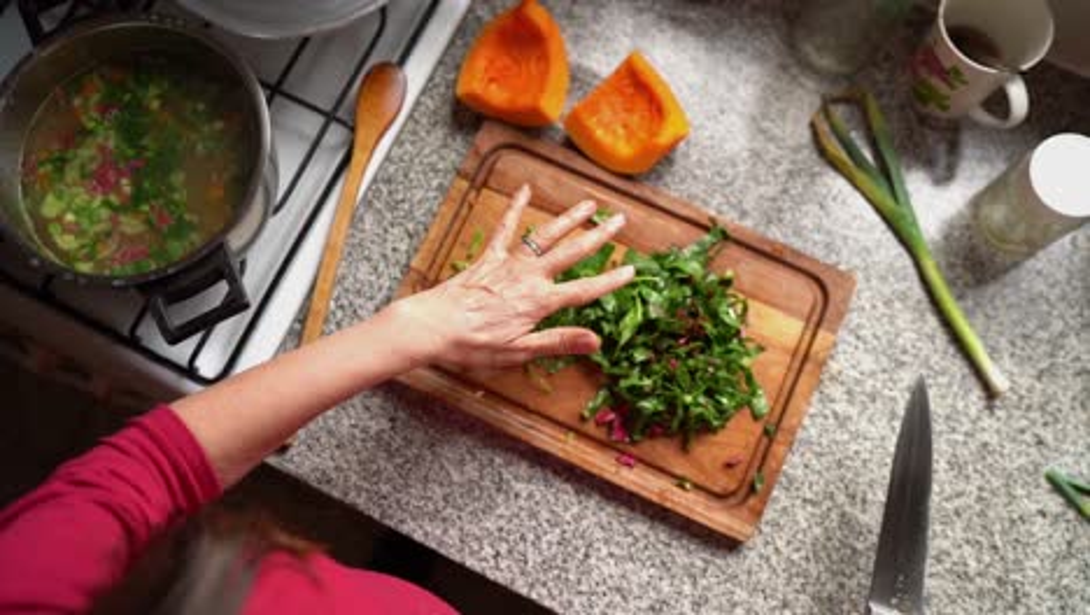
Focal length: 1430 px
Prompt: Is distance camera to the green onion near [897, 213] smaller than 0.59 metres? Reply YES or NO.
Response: NO

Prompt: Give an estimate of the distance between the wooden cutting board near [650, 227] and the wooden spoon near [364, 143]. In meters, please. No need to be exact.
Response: 0.3 metres

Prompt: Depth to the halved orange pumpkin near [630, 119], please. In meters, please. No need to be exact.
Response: 1.3 metres

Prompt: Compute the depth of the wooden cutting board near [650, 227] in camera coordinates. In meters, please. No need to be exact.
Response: 1.3 metres

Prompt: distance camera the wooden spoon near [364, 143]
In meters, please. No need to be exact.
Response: 1.3 metres

